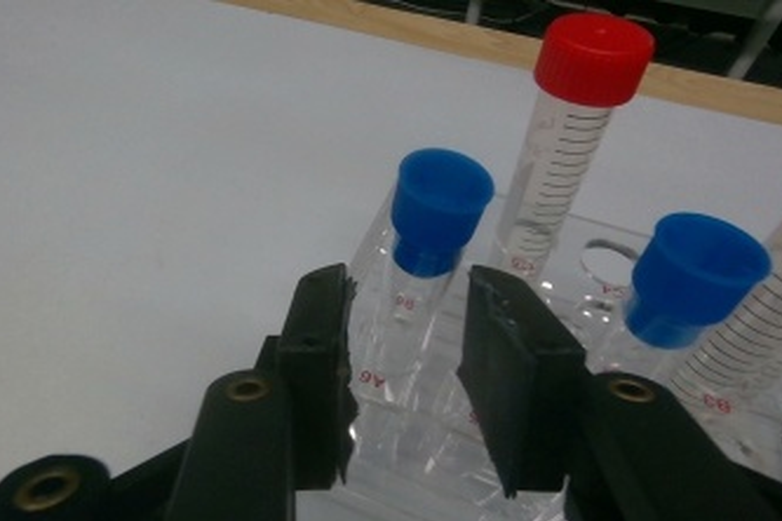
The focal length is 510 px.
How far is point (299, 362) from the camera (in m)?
0.074
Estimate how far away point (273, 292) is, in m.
0.216
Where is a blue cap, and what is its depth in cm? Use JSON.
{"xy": [703, 264], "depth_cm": 7.8}
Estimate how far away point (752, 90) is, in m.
0.379
